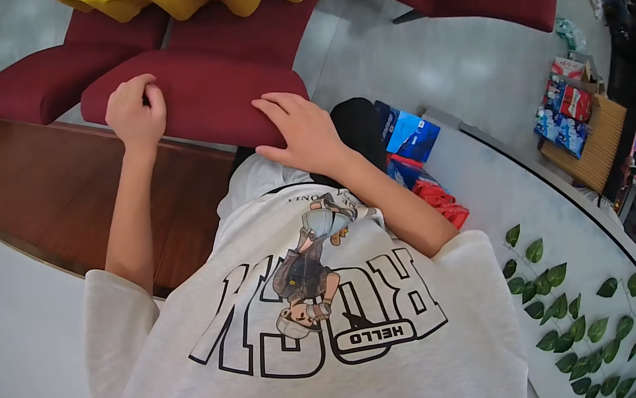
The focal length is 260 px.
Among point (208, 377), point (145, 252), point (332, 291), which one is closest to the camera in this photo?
point (208, 377)

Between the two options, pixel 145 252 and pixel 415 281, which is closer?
pixel 415 281

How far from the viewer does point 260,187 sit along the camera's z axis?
0.416 m

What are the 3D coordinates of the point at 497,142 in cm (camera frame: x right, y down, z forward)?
(84.9, -25.5, 96.9)

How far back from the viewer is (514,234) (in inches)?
29.73

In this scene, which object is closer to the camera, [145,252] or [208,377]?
[208,377]

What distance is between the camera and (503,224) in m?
0.855

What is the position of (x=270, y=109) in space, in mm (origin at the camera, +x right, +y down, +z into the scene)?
(-68, -129, 353)

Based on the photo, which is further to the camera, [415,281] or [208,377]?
[415,281]

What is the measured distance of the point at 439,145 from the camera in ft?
4.165

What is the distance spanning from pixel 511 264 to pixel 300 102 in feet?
3.085

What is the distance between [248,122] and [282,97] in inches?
2.45

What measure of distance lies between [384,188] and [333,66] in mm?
1141

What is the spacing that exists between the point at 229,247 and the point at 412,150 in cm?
120.4

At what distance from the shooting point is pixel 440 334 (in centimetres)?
18.1

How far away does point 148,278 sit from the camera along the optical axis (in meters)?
0.302

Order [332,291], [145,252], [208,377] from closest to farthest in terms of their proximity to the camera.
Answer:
[208,377], [332,291], [145,252]

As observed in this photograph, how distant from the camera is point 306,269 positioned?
0.248 m

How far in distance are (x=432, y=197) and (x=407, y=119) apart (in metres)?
0.450

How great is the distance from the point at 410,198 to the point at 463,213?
0.820 m

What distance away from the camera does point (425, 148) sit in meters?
1.293

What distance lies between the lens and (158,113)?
0.284 m

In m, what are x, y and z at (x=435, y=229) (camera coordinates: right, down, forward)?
(0.164, 0.043, 0.329)
